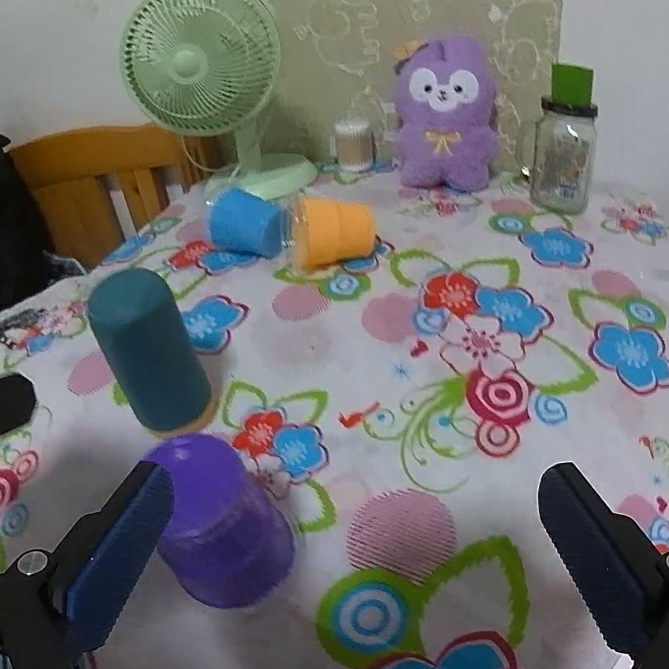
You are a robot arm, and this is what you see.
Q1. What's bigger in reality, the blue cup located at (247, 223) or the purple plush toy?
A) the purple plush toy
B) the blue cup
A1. A

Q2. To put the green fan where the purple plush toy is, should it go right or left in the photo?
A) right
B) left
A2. A

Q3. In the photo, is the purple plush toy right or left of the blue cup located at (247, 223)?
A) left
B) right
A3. B

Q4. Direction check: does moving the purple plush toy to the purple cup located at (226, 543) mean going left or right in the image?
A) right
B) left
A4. B

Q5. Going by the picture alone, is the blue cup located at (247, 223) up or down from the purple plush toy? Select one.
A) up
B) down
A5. B

